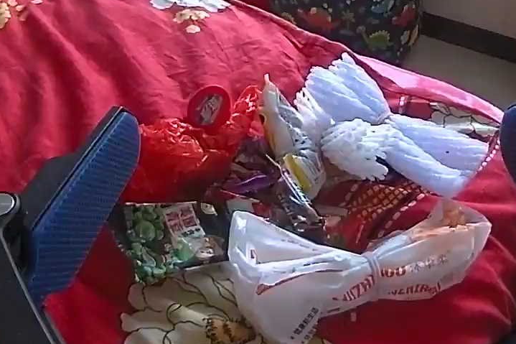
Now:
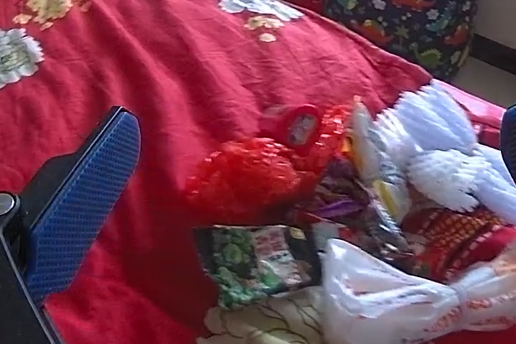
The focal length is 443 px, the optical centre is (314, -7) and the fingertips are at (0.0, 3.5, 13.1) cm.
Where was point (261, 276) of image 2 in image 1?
[175, 251]
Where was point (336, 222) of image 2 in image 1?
[250, 198]
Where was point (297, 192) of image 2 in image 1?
[208, 170]
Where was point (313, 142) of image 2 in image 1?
[223, 121]
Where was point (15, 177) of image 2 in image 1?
out of view
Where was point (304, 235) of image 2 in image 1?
[216, 210]
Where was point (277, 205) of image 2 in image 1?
[188, 182]
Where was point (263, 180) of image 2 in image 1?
[169, 158]
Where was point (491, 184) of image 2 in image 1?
[401, 151]
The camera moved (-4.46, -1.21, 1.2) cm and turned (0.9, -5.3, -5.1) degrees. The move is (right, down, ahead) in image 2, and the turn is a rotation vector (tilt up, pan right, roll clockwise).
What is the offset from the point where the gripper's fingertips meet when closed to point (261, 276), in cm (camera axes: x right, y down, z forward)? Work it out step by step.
In image 1: (175, 251)
Lens distortion: too large to triangulate
Estimated depth ~ 20.9 cm
Right of the camera ~ -3.0 cm
Down from the camera ~ 15.8 cm
Offset = (right, down, depth) - fingertips = (-3.0, 15.8, 20.9) - (0.0, 3.5, 13.1) = (-3.0, 12.3, 7.8) cm
Is that point where the fingertips would close? no
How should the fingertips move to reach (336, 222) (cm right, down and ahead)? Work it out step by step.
In image 1: (250, 198)
Lens distortion: too large to triangulate
Estimated depth ~ 26.1 cm
Right of the camera ~ 1.4 cm
Down from the camera ~ 15.0 cm
Offset = (right, down, depth) - fingertips = (1.4, 15.0, 26.1) - (0.0, 3.5, 13.1) = (1.4, 11.5, 13.0) cm
Is that point where the fingertips would close? no
